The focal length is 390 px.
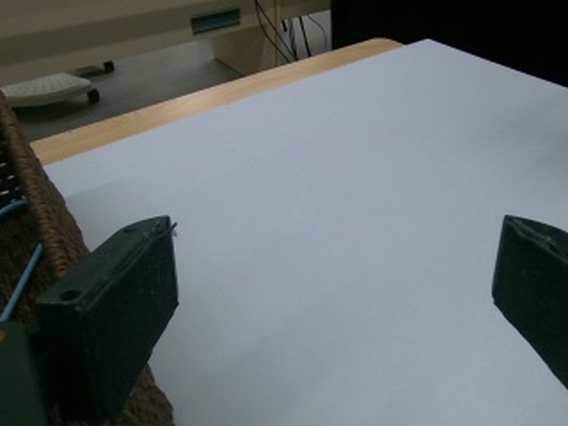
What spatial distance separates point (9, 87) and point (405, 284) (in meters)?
1.809

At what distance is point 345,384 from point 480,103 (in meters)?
0.408

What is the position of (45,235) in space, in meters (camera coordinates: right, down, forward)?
(-0.093, 0.009, 0.151)

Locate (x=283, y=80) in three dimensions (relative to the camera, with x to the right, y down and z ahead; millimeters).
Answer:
(-1, -194, 564)

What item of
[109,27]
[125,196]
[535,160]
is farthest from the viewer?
[109,27]

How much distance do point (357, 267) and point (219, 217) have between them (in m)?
0.125

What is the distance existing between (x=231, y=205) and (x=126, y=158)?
136mm

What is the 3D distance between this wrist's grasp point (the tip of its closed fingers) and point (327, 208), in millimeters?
230

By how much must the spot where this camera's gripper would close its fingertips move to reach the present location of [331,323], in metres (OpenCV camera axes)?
(0.019, 0.067, 0.145)

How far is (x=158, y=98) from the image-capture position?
1.716 meters

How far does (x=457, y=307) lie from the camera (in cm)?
26.4

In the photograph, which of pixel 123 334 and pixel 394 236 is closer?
pixel 123 334

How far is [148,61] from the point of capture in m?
2.024

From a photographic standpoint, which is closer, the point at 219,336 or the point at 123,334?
the point at 123,334

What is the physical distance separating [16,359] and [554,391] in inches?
10.66

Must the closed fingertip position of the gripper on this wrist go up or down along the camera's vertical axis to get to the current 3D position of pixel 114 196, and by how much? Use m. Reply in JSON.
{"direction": "up", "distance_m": 0.023}

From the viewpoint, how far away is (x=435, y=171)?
1.244 ft

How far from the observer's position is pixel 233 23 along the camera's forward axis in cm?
146.8

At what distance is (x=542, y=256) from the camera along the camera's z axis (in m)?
0.077

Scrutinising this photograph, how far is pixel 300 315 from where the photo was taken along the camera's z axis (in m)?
0.263

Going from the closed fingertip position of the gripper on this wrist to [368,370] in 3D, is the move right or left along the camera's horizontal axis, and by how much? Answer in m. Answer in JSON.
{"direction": "right", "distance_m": 0.039}

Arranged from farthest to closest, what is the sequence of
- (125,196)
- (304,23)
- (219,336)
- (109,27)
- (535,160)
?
(304,23), (109,27), (535,160), (125,196), (219,336)

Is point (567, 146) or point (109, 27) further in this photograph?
point (109, 27)

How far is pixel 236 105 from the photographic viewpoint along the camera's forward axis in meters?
0.481

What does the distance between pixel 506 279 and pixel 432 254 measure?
22.2 centimetres

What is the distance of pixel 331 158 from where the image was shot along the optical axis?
1.302 feet

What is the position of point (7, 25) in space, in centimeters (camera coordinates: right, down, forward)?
(-78.1, -53.1, 110.6)
